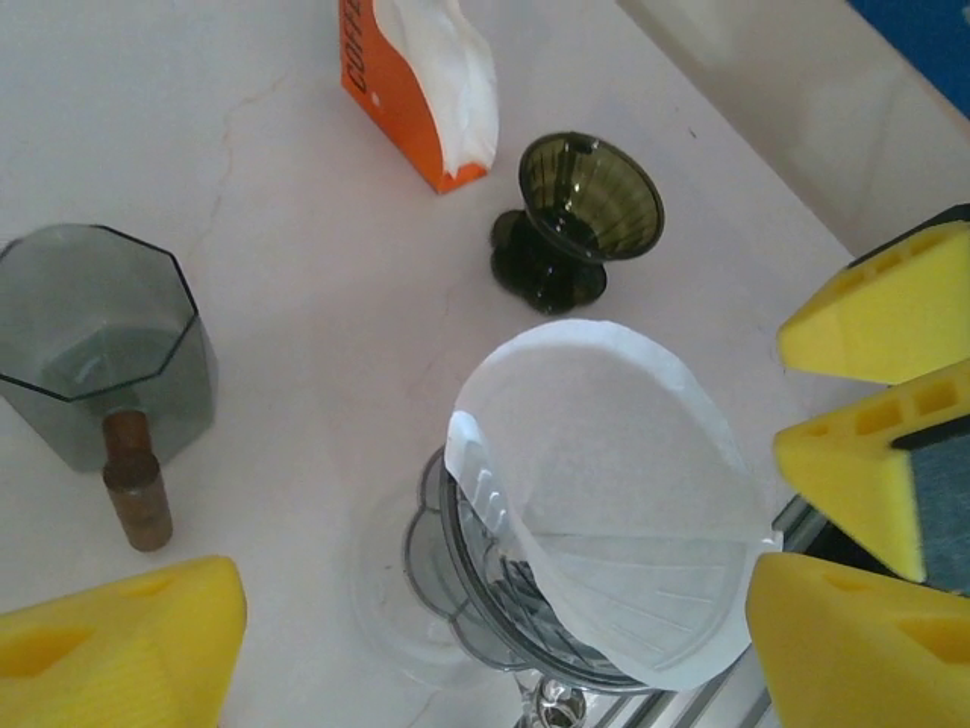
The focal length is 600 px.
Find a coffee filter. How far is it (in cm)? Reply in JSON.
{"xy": [607, 476], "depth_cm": 20.6}
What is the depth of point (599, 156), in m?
0.42
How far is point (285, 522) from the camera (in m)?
0.32
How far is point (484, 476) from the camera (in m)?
0.16
